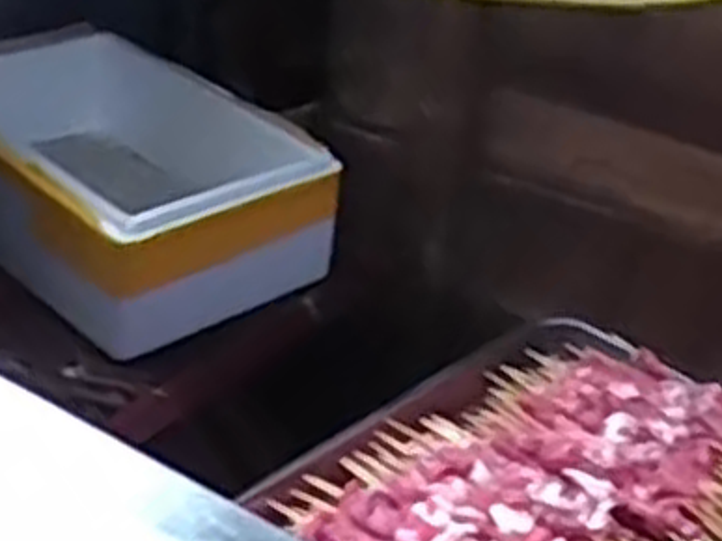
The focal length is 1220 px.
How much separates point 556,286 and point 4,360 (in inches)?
18.44

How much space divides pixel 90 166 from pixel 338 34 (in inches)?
10.95

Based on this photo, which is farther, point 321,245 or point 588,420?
point 321,245

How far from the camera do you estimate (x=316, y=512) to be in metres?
0.669

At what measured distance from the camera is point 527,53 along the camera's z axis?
0.990 metres

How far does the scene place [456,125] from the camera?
1054 mm

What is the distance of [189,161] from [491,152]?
293 mm

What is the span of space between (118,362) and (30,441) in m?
0.407

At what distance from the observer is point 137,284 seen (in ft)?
2.977

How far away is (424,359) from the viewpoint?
53.82 inches

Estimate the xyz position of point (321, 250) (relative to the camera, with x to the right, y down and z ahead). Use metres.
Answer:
(-0.033, -0.017, 1.043)

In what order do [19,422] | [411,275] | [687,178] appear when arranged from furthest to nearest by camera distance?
[411,275] > [687,178] > [19,422]

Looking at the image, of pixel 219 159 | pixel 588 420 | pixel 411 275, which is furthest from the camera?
pixel 411 275

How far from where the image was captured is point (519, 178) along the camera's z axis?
1047 mm

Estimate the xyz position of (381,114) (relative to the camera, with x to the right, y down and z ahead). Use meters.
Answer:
(0.019, -0.141, 1.099)

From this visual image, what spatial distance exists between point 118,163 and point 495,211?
14.54 inches

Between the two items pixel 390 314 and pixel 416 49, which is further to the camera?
pixel 390 314

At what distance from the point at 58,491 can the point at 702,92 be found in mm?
609

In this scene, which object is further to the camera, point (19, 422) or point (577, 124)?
point (577, 124)

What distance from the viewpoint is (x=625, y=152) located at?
0.987 metres

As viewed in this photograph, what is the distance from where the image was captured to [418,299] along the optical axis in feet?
4.382

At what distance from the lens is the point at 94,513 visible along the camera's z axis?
1.683 ft

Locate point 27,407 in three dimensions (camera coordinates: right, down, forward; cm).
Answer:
(-15.3, 6.3, 56.2)
